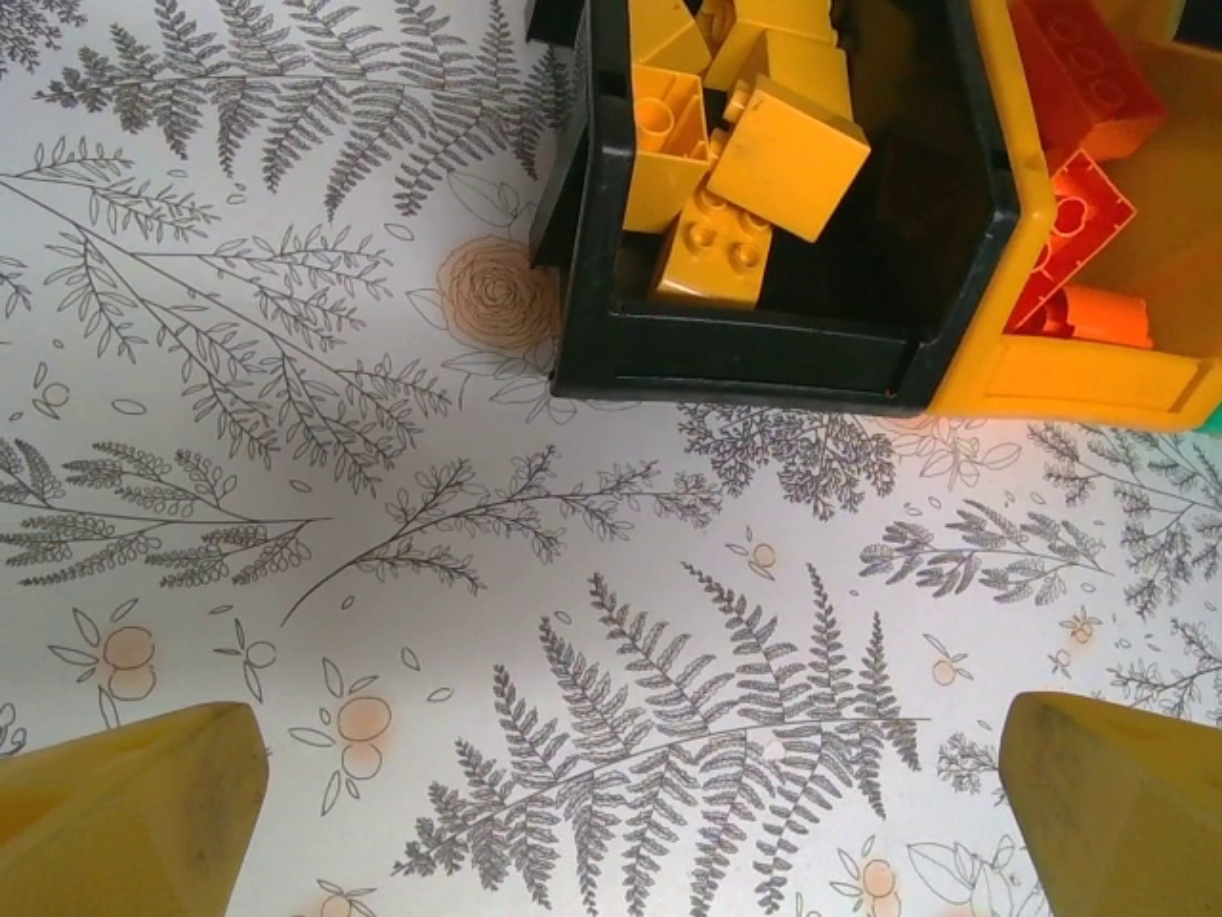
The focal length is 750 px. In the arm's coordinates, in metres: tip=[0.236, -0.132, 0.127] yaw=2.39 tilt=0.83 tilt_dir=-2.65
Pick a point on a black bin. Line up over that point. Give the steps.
Black bin: at (764, 354)
Where the gripper would land: (487, 719)
Offset right in the picture ≈ 0.063 m
Offset up in the picture ≈ 0.093 m
Picture right, in the arm's axes = (cos(yaw), sin(yaw)) = (cos(2.39), sin(2.39)) = (-0.731, 0.683)
Picture up, in the arm's axes = (-sin(yaw), cos(yaw)) = (-0.683, -0.731)
Move = offset right * picture right + offset up * picture up = 0.063 * (-0.731, 0.683) + 0.093 * (-0.683, -0.731) = (-0.110, -0.025) m
New position = tip + move = (0.236, -0.132) + (-0.110, -0.025) = (0.126, -0.157) m
Length of the move = sqrt((-0.110)^2 + (-0.025)^2) = 0.113 m
Already lined up (within 0.02 m)? 0.113 >= 0.02, so no
